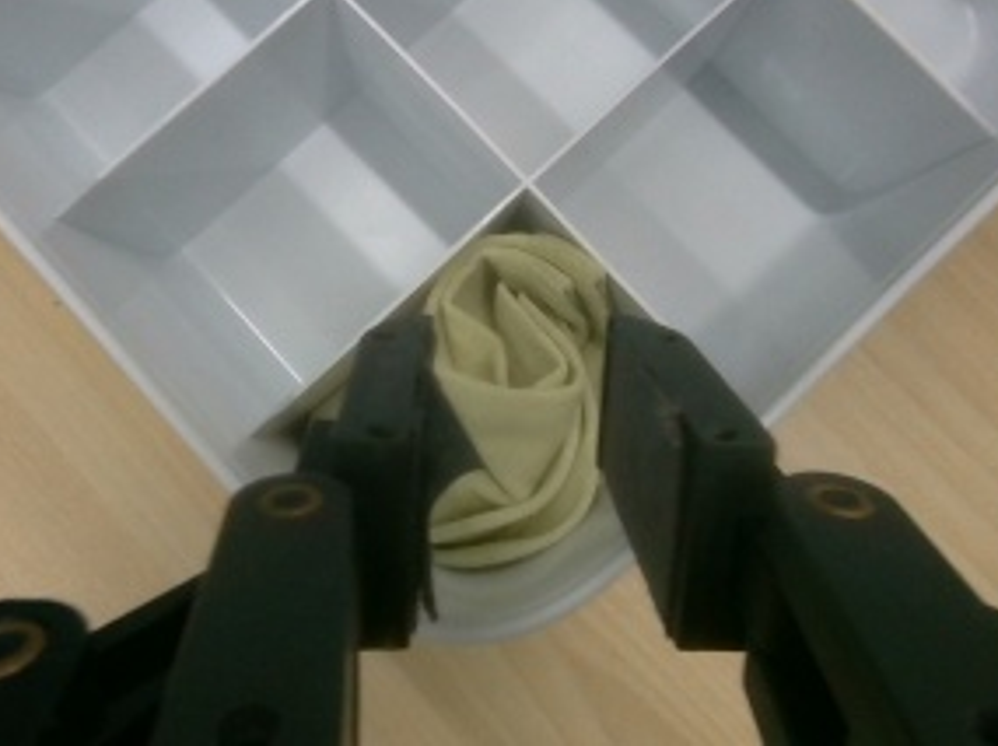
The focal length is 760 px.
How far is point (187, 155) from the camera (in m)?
0.17
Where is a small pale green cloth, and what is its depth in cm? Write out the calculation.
Position in the image: (516, 299)
Endpoints: (518, 236), (518, 558)
Span in the image = 558 - 236 = 322 px
True span ≈ 6.4 cm
Depth = focal length × true span / span in the image = 760 × 6.4 / 322 = 15.1 cm
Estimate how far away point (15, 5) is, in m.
0.18
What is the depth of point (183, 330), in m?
0.17
